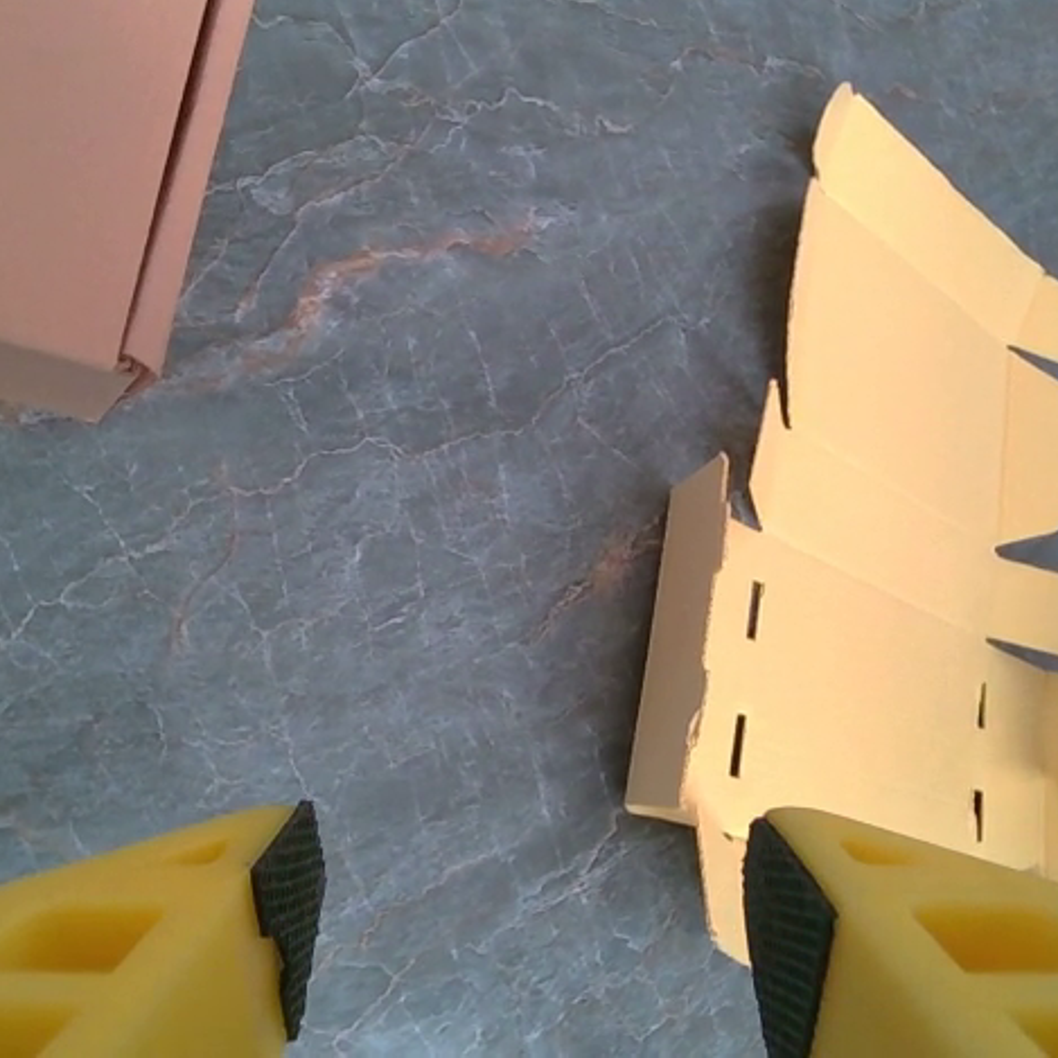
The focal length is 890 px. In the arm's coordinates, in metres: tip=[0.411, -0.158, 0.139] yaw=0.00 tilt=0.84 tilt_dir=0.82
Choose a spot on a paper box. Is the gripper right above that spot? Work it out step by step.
Paper box: pixel (14, 138)
Spot straight below the gripper: (191, 738)
Gap right in the picture ≈ -0.044 m
Gap up in the picture ≈ 0.107 m
Picture right, in the arm's axes = (cos(yaw), sin(yaw)) = (cos(0.00), sin(0.00)) = (1.000, 0.000)
Picture up, in the arm's axes = (-sin(yaw), cos(yaw)) = (0.000, 1.000)
Move = gap right * picture right + gap up * picture up = -0.044 * (1.000, 0.000) + 0.107 * (0.000, 1.000) = (-0.044, 0.107) m
Goal = tip + move = (0.411, -0.158) + (-0.044, 0.107) = (0.367, -0.051) m
Length of the move = sqrt((-0.044)^2 + 0.107^2) = 0.116 m
Lined up (within 0.02 m)? 0.116 >= 0.02, so no
